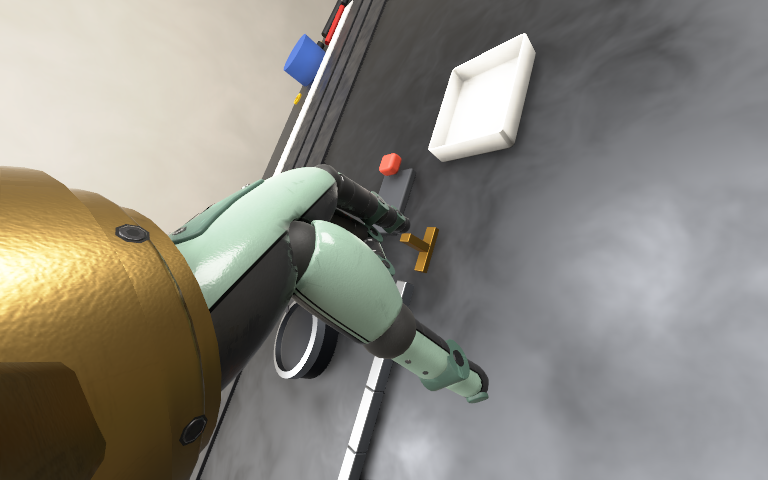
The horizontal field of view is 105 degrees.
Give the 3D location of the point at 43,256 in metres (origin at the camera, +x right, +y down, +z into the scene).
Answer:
(-0.037, 0.002, 0.032)

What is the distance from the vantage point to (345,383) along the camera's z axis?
36.6 centimetres

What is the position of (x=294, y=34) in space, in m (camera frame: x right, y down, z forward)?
(-0.540, -1.239, 1.778)

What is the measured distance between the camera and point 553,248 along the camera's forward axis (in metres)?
0.248

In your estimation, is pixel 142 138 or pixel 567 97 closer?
pixel 567 97

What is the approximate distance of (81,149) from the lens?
1216 millimetres

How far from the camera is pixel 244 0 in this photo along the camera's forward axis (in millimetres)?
1595

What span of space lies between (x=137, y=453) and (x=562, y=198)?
0.297 m

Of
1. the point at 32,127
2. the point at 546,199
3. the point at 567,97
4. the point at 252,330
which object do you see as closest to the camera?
the point at 252,330

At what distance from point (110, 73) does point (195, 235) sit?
1.801 meters

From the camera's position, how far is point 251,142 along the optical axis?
1.639 meters

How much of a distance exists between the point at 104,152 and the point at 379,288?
5.643 ft

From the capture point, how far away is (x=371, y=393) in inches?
12.19

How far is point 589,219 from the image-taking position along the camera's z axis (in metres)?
0.236

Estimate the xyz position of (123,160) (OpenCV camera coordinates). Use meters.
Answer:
(-1.148, -0.350, 1.300)

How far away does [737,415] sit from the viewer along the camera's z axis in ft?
0.499

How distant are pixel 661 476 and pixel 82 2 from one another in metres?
2.054

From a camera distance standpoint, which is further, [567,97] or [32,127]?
[32,127]

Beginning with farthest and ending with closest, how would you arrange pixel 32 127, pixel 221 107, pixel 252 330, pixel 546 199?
pixel 221 107 → pixel 32 127 → pixel 546 199 → pixel 252 330

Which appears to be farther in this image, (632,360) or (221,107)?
(221,107)

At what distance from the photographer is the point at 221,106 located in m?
1.539

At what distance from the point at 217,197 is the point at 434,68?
1.418 metres

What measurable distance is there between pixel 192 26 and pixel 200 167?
684 millimetres
